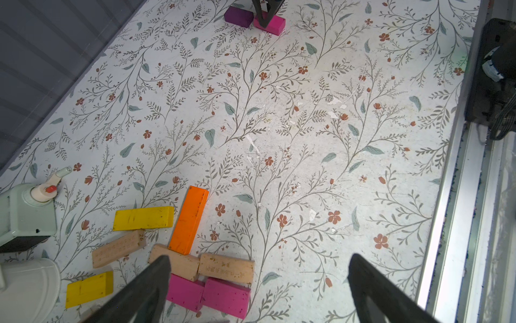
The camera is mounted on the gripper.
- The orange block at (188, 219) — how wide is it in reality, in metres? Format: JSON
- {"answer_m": 0.033}
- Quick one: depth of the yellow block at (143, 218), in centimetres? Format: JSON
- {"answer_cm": 27.5}
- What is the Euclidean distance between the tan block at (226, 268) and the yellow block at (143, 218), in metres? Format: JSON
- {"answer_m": 0.146}
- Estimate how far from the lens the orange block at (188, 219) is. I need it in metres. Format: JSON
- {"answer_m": 0.268}
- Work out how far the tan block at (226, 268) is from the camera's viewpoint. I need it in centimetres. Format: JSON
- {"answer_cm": 24.2}
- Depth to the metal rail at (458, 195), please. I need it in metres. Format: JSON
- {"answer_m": 0.245}
